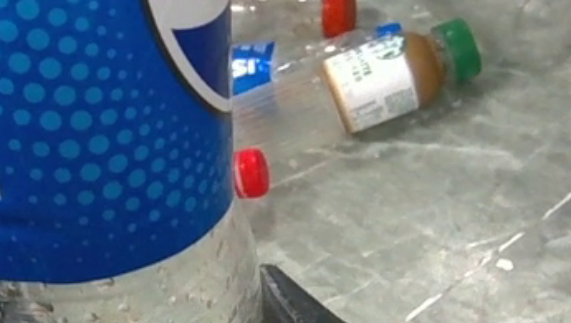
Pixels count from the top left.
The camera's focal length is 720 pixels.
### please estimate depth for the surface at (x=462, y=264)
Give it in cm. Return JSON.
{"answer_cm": 43.0}

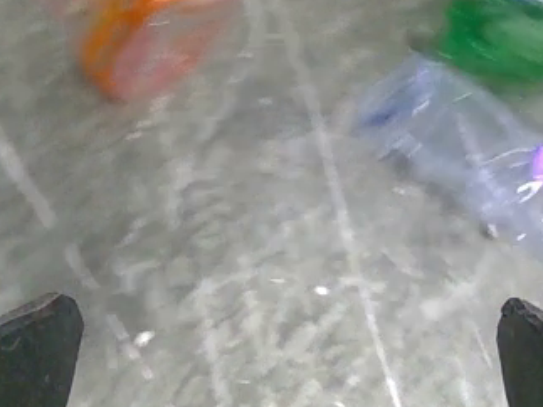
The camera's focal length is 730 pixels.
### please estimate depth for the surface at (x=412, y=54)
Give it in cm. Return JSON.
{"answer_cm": 54.8}

